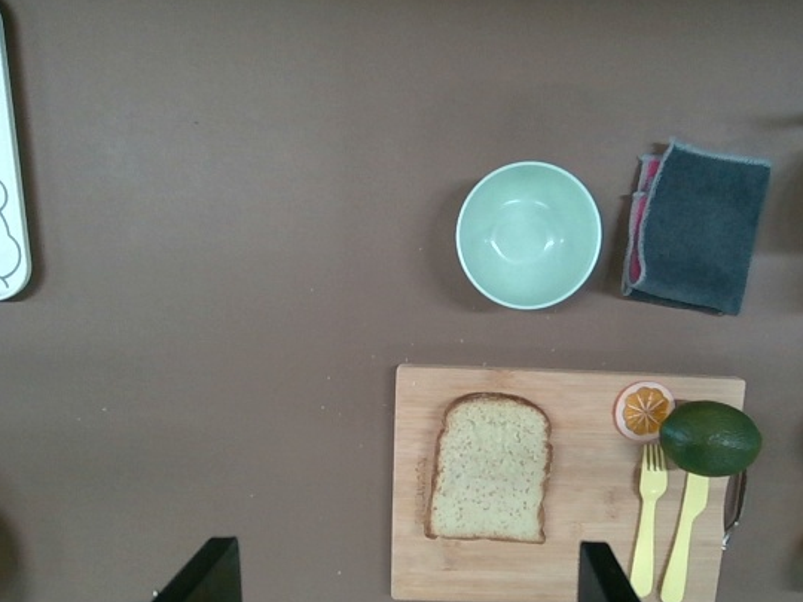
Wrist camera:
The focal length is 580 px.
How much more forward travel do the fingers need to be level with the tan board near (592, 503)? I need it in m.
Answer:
Roughly 0.377 m ahead of the tips.
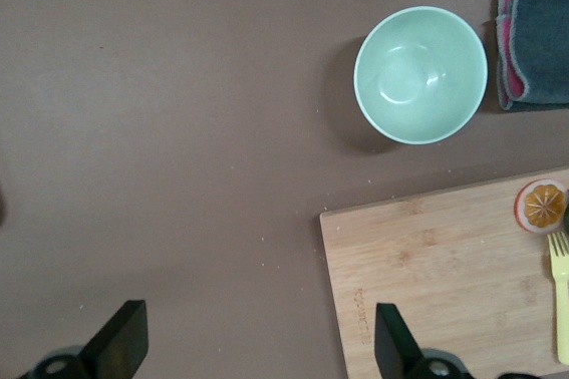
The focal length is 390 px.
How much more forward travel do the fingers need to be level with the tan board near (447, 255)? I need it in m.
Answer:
Roughly 0.242 m ahead of the tips.
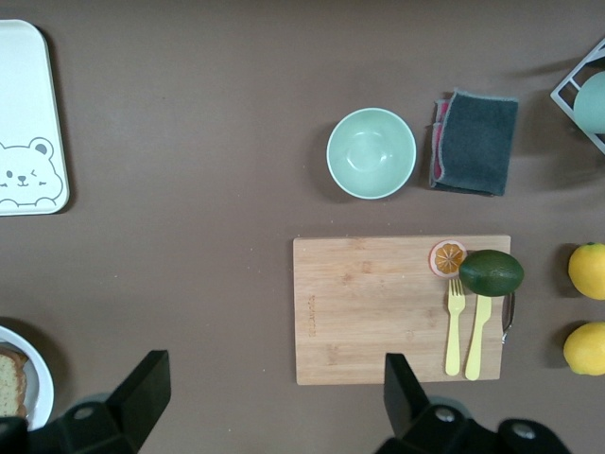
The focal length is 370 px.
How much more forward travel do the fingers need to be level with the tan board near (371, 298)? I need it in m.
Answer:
Roughly 0.386 m ahead of the tips.
